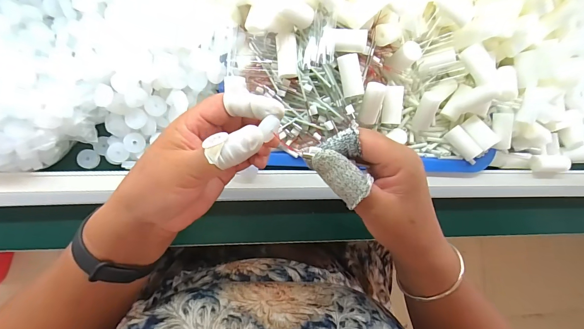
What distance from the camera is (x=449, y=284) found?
0.27 metres

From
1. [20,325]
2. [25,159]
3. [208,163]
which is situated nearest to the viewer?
[208,163]

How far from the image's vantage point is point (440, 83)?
1.184ft

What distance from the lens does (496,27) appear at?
324 mm

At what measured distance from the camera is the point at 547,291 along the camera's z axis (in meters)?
1.27

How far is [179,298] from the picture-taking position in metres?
0.27

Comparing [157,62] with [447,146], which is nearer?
[157,62]

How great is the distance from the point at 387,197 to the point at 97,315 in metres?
0.29

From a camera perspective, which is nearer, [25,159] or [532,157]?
[25,159]

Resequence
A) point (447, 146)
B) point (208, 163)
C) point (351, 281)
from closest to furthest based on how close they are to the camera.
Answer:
1. point (208, 163)
2. point (447, 146)
3. point (351, 281)

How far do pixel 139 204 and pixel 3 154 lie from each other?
17.4 cm

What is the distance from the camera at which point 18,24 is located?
31.0cm

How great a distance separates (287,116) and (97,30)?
0.674 ft

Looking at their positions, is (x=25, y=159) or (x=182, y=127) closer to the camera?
(x=182, y=127)

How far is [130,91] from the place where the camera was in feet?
0.96

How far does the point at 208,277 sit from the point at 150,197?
174 millimetres

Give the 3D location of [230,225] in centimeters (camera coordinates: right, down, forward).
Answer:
(-7.8, 7.7, 38.6)

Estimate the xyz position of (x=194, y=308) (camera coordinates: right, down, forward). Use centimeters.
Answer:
(-8.2, 12.1, 25.9)

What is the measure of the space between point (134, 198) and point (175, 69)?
5.63 inches

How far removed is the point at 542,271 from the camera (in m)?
1.30

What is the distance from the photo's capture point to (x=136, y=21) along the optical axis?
0.981 feet

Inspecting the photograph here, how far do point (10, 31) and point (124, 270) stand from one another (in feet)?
0.87

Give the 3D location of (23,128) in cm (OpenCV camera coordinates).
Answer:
(-25.0, -3.3, 28.6)
